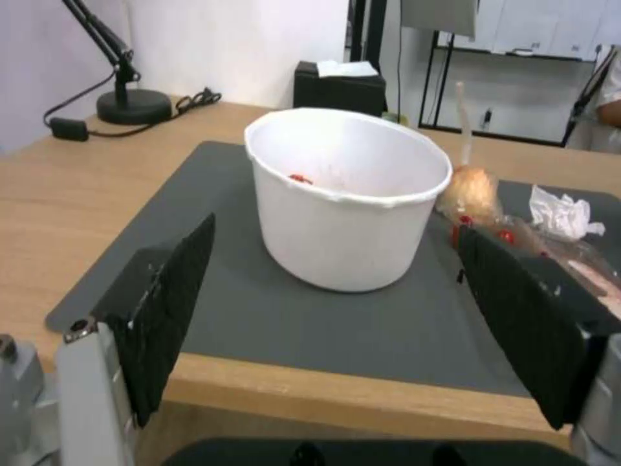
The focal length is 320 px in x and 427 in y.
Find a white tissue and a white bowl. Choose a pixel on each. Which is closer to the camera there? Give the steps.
White tissue: pixel (563, 217), depth ≈ 44.7 cm
White bowl: pixel (346, 232), depth ≈ 28.8 cm
Compare the depths: 28.8 < 44.7
Answer: white bowl
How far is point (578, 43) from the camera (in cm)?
254.3
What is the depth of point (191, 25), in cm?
79.5
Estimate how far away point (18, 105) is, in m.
0.865
